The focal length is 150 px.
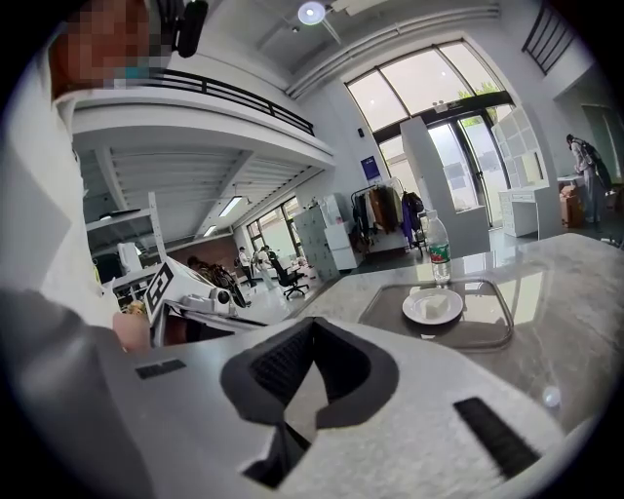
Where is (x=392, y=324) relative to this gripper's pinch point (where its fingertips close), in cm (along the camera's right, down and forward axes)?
(20.4, 14.9, 20.7)

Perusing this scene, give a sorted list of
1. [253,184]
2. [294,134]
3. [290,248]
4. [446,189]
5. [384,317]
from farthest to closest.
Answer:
[290,248]
[253,184]
[294,134]
[446,189]
[384,317]

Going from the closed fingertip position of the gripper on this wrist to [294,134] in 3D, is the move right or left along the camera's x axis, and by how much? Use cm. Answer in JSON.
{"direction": "left", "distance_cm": 30.8}

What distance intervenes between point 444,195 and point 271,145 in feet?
7.370

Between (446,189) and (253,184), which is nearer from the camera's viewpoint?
(446,189)

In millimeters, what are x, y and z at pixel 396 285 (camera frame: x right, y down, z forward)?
(302, 152, 483)

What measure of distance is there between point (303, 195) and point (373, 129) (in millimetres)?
2386

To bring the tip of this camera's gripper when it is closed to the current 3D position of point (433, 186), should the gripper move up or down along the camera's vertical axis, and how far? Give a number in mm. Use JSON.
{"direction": "up", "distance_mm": 664}

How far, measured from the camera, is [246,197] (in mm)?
3451

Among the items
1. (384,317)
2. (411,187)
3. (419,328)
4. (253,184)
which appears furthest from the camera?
(253,184)

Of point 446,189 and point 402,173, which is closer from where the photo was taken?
point 446,189

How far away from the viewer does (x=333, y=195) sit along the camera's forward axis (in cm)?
297.0

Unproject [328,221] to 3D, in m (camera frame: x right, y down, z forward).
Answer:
(0.314, -0.479, 3.169)

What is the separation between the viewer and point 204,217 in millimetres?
3629

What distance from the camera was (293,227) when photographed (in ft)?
15.442

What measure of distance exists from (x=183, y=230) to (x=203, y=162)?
3512 mm

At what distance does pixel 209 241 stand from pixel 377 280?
5.720 m

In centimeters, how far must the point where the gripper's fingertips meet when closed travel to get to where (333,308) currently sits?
43.1

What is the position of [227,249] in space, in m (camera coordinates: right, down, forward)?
(-3.178, 0.203, 4.950)

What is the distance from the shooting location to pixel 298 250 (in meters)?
4.794

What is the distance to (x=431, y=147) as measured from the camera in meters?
1.146

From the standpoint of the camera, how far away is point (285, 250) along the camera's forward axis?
16.505ft

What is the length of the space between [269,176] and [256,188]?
0.574m

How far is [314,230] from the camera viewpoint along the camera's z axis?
343.5 cm

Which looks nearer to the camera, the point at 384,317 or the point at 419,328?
the point at 419,328

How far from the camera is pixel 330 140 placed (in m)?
3.090

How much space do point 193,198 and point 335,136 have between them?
11.539 ft
